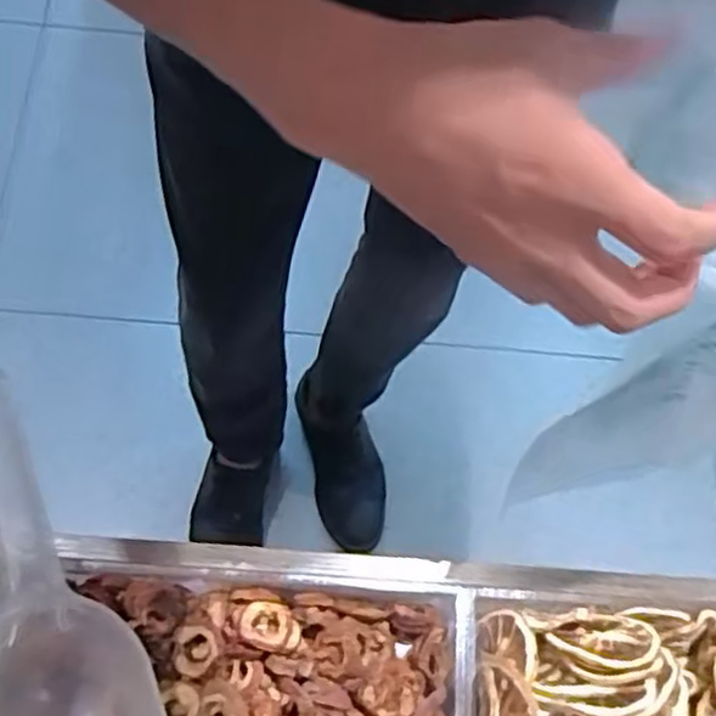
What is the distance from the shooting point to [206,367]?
2.915 ft

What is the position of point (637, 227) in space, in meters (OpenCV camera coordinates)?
(0.096, -0.044, 0.291)

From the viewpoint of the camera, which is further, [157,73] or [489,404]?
[489,404]

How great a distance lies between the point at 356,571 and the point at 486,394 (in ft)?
2.81

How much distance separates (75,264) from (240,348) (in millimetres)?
724

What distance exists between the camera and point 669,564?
127.6 centimetres

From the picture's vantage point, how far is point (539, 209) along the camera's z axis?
0.966ft

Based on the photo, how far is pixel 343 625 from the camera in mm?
344

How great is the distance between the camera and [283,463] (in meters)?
1.25

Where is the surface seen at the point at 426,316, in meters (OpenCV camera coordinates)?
(0.077, -0.044, 0.950)

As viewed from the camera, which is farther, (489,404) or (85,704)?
(489,404)

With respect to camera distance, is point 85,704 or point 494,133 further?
point 85,704

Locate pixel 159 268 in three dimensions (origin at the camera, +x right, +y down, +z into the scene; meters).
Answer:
(-0.358, -0.156, 1.496)

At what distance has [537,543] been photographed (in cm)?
124.8

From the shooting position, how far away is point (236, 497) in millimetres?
1164

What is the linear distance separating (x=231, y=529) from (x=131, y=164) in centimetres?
72.6

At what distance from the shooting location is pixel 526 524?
1256 millimetres

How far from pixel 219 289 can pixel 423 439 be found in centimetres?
63.1

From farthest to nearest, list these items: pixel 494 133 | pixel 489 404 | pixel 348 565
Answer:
1. pixel 489 404
2. pixel 348 565
3. pixel 494 133

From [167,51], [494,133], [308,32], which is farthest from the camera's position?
[167,51]

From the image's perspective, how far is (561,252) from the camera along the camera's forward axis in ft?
1.00

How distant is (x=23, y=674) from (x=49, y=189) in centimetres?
125.7
